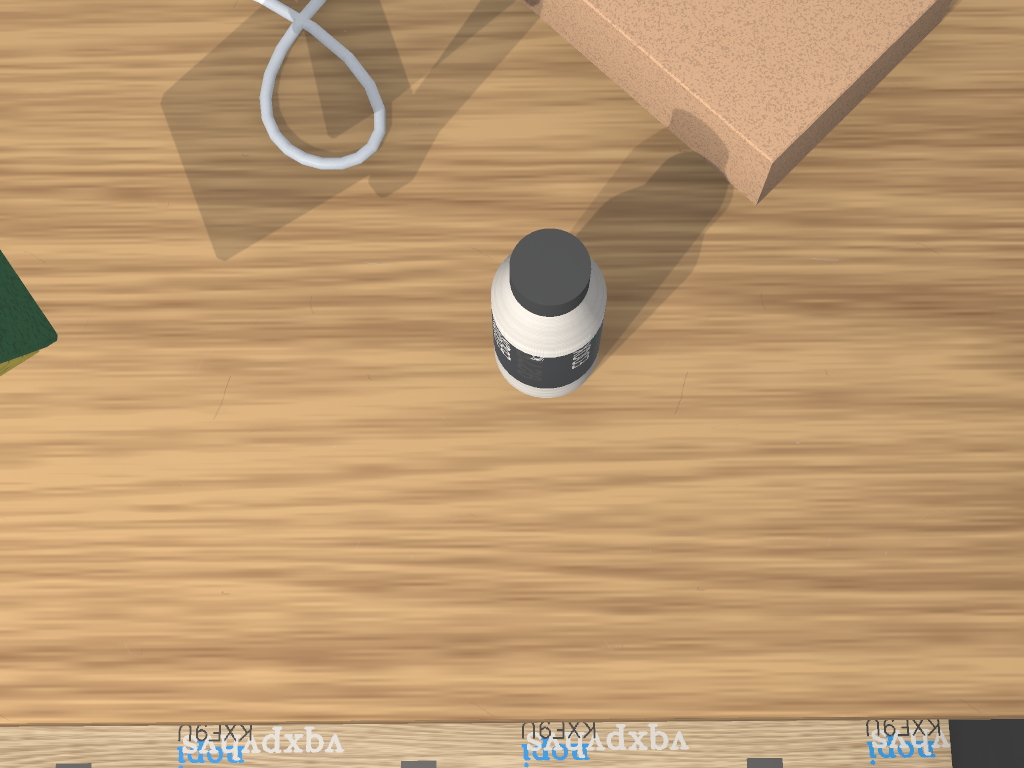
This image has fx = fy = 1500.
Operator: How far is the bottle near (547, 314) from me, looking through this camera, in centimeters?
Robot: 55.2
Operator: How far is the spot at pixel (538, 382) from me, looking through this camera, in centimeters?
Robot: 61.4
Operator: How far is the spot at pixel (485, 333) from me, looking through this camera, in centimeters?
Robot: 64.5
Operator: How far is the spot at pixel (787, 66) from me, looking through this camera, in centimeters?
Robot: 62.7
